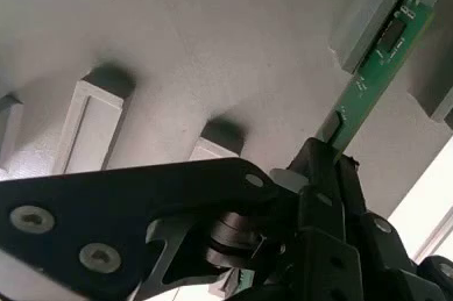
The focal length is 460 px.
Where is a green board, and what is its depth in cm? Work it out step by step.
Position in the image: (402, 29)
Opposite edges: (330, 143), (420, 1)
Size in the image = sqrt((420 - 330)^2 + (143 - 1)^2) = 168 px
Physical size ≈ 5.5 cm
Distance from the camera = focal length * physical size / size in the image = 460 * 5.5 / 168 = 15.1 cm
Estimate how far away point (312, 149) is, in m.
0.15
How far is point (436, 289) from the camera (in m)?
0.10
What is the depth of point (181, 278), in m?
0.11
